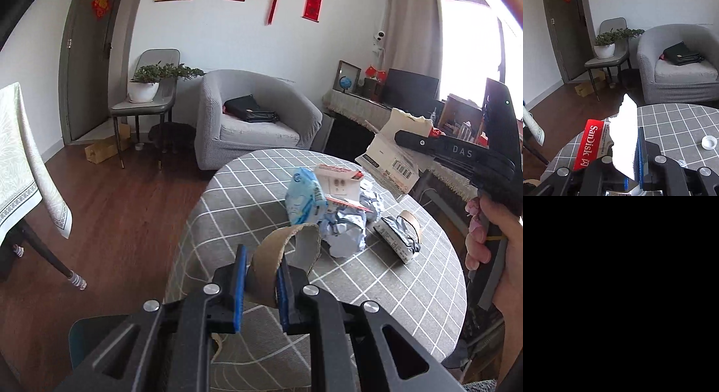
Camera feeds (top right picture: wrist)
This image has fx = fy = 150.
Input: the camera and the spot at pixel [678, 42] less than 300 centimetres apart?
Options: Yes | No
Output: Yes
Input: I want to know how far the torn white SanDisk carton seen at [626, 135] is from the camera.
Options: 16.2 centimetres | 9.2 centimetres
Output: 9.2 centimetres
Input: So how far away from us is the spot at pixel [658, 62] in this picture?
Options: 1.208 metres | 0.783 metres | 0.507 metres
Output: 1.208 metres
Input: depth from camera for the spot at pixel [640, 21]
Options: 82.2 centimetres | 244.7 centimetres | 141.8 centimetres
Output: 141.8 centimetres
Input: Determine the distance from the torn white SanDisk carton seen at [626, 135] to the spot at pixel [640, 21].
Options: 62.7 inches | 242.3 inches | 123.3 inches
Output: 62.7 inches
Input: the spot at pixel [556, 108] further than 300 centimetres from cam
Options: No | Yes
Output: No
